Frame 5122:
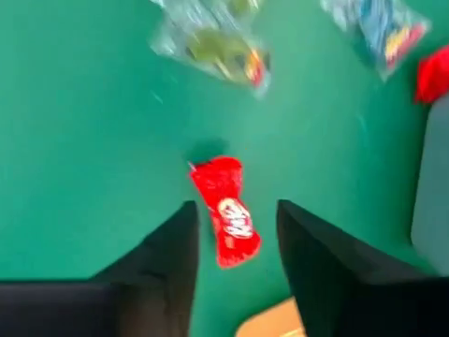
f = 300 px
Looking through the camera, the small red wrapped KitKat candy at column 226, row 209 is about 18.5 centimeters away.
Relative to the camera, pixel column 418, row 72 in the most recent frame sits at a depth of 20.2 centimeters.
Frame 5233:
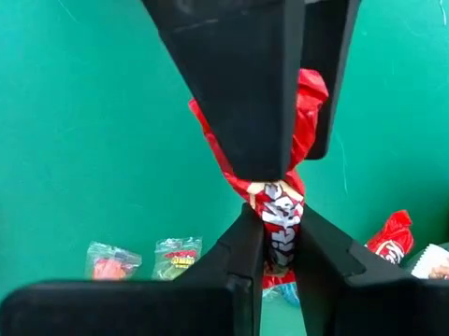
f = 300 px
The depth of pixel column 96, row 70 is 26.3 centimeters.
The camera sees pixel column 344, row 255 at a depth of 6.3 centimeters.
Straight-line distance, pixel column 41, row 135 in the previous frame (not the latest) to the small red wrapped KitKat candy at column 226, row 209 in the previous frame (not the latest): 12.5 centimeters.
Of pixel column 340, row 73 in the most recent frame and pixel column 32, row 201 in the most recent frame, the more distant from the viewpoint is pixel column 32, row 201 in the most recent frame.
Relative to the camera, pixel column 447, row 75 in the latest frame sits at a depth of 30.2 centimeters.
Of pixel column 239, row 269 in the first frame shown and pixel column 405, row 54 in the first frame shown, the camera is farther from pixel column 239, row 269 in the first frame shown.
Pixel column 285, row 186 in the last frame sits 8.3 centimeters from the camera.
